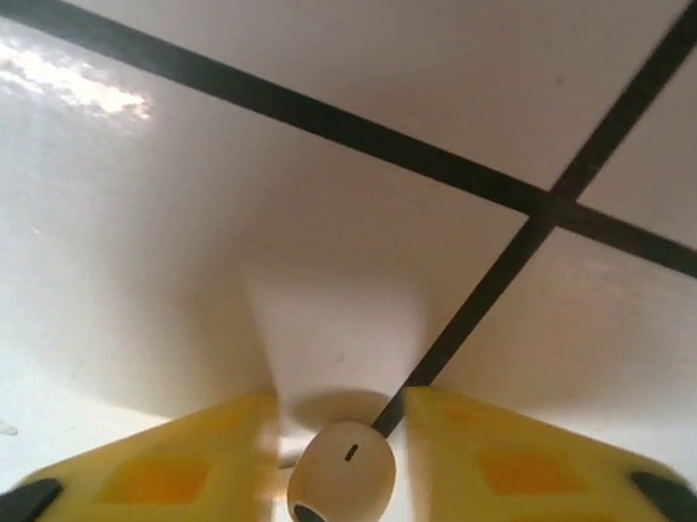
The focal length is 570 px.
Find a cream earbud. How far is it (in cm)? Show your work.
Pixel: (342, 482)
Opposite edges: (298, 462), (385, 506)
Apparent size = √((385 - 298)² + (506 - 462)²) = 97 px
True size ≈ 1.5 cm
Distance = focal length × true size / apparent size = 570 × 1.5 / 97 = 8.8 cm
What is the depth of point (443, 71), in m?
0.06
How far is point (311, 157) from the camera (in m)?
0.07
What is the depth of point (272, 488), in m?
0.09
